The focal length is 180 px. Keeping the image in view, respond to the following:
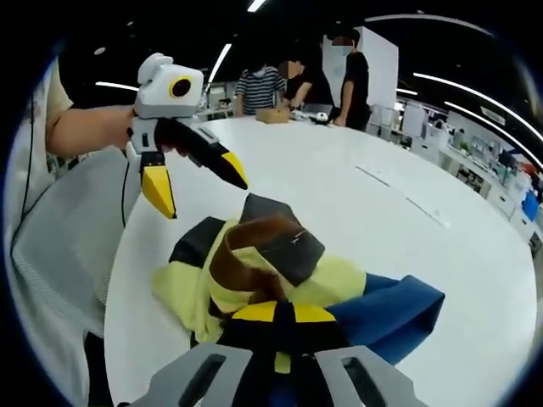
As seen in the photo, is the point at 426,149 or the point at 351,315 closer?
the point at 351,315

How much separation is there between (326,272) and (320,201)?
186 millimetres

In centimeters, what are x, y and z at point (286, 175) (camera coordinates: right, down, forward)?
(1.7, -9.4, 39.2)

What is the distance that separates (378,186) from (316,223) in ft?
0.709

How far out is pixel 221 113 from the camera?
4632 mm

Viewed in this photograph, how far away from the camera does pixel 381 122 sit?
6.549 feet

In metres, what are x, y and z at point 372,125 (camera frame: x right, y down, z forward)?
(1.369, -1.345, 2.104)

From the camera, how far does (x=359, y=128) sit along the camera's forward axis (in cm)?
116.1

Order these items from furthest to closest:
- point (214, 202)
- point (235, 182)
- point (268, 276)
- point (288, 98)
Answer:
1. point (288, 98)
2. point (214, 202)
3. point (235, 182)
4. point (268, 276)

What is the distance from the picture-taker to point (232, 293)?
10.1cm

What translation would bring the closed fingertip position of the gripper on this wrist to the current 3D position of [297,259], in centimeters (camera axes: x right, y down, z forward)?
(0.2, -2.4, 0.2)

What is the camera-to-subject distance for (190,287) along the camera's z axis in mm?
149

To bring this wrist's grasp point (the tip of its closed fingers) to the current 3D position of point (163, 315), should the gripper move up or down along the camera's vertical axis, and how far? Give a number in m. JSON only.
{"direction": "down", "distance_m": 0.047}

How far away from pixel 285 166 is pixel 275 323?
1.304 ft

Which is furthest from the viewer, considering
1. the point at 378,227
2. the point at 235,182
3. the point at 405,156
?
the point at 405,156

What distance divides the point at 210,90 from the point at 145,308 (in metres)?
6.581

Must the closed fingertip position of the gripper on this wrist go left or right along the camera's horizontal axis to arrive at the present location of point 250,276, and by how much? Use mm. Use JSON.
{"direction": "left", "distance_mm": 29}

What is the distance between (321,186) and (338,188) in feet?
0.121

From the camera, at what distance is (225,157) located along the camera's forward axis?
0.180 m

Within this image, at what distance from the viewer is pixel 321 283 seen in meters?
0.128

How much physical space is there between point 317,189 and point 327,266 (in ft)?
0.723

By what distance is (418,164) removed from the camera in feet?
1.813

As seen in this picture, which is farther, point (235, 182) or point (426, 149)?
point (426, 149)

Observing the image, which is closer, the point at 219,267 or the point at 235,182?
the point at 219,267

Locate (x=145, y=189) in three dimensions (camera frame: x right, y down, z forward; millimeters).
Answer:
(-116, -24, 124)

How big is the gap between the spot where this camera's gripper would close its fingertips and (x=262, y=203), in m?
0.095

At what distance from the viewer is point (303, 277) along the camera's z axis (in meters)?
0.128
